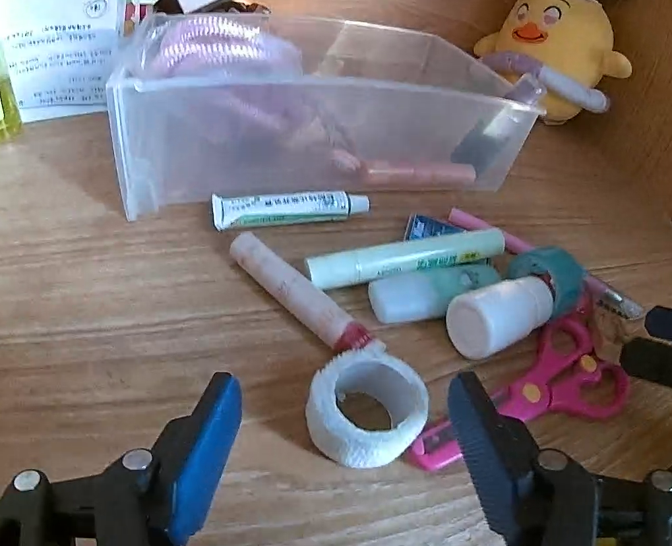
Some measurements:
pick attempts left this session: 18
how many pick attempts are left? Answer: 18 pick attempts
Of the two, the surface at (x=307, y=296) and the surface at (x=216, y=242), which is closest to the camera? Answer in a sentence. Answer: I'd say the surface at (x=307, y=296).
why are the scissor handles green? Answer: They aren't green, the scissor handles are pink.
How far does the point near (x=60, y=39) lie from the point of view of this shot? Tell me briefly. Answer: Approximately 218mm.
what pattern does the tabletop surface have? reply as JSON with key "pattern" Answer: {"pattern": "wood grain"}
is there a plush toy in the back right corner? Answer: Yes, there is.
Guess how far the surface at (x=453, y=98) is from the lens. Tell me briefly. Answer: Depth: 204mm.
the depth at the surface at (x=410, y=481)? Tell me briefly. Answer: 131mm from the camera.
